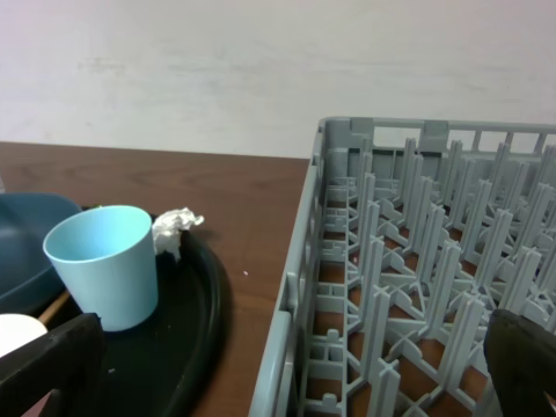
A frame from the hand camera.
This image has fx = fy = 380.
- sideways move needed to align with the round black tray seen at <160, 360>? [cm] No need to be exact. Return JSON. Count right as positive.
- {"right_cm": -10}
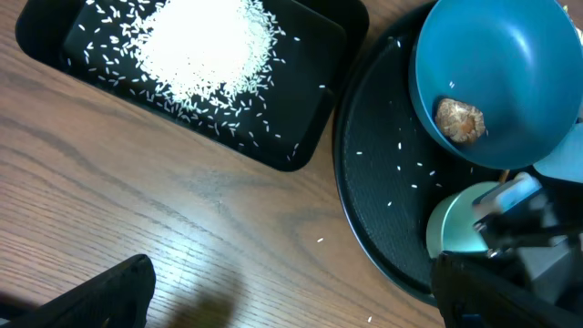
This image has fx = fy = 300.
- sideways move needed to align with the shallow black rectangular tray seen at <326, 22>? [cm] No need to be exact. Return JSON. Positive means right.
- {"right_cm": 4}
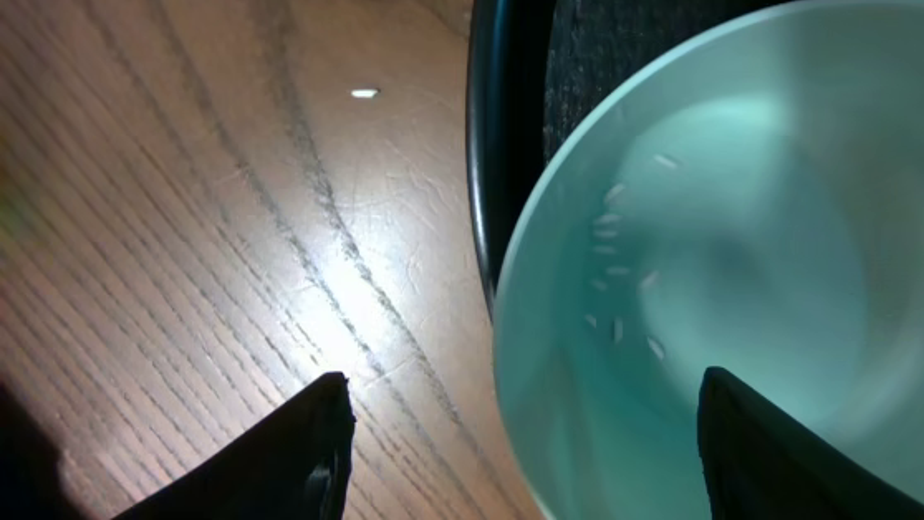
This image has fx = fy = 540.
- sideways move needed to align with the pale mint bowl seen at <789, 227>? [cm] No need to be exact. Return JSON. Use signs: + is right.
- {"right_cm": 7}
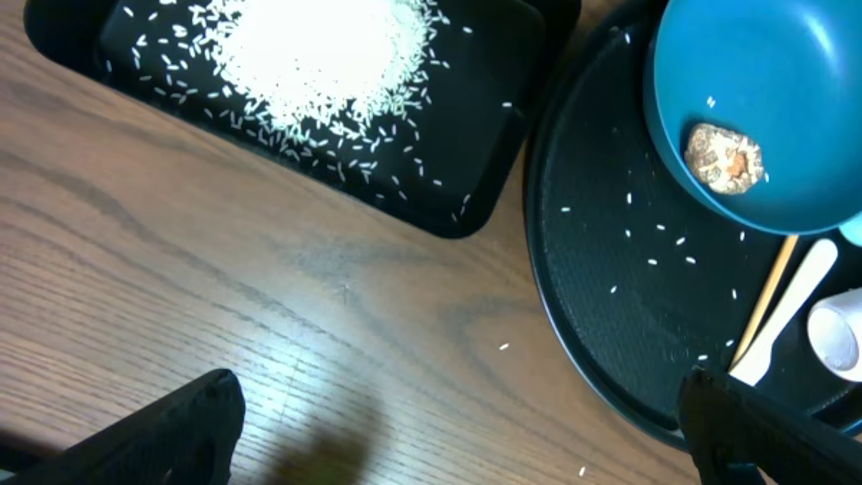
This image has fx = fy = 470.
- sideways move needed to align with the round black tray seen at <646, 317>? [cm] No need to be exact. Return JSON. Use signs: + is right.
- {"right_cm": 13}
